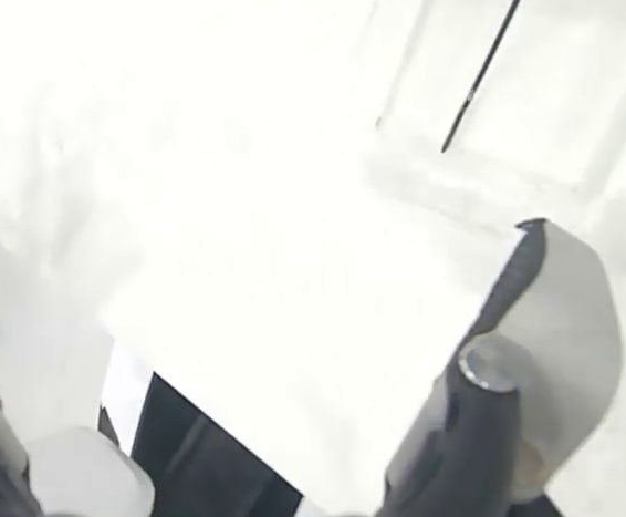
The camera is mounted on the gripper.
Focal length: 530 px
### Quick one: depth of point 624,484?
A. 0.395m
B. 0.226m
B

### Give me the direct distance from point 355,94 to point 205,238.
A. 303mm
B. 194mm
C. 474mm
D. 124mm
D

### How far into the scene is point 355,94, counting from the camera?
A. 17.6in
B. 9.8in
B

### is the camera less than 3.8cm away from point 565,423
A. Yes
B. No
B

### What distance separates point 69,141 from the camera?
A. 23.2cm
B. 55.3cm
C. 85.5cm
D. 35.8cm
D

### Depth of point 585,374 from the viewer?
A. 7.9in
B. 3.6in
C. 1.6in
B

